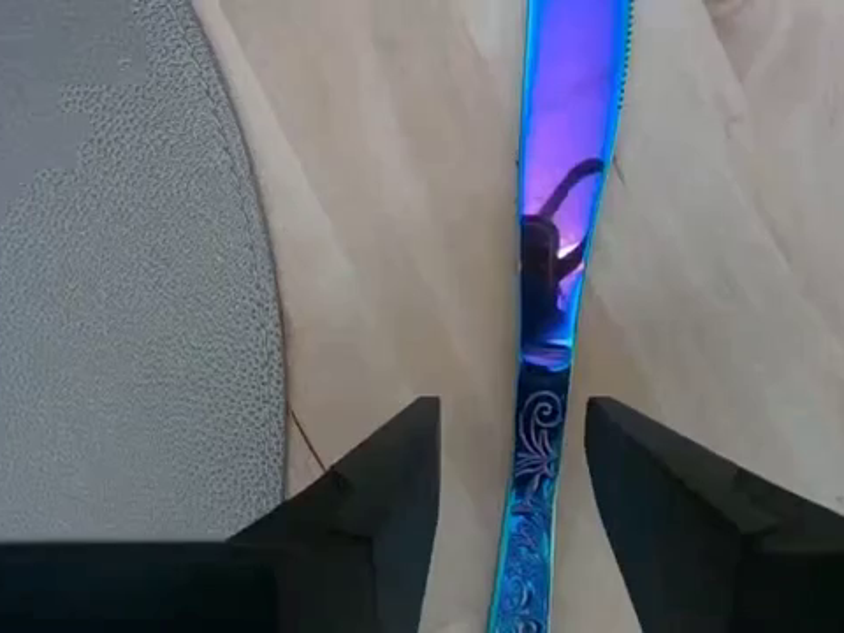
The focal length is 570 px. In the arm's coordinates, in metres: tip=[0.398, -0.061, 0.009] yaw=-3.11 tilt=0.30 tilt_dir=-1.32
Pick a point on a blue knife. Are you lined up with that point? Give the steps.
Blue knife: at (558, 264)
Spot straight below the gripper: (513, 405)
Error right in the picture: about 0.009 m
Error up in the picture: about 0.029 m
Picture right, in the arm's axes = (cos(yaw), sin(yaw)) = (cos(-3.11), sin(-3.11)) = (-1.000, -0.032)
Picture up, in the arm's axes = (-sin(yaw), cos(yaw)) = (0.032, -1.000)
Move = error right * picture right + error up * picture up = 0.009 * (-1.000, -0.032) + 0.029 * (0.032, -1.000) = (-0.008, -0.029) m
New position = tip + move = (0.398, -0.061) + (-0.008, -0.029) = (0.390, -0.090) m
Distance to move = sqrt((-0.008)^2 + (-0.029)^2) = 0.030 m
Lined up (within 0.02 m)? 0.030 >= 0.02, so no
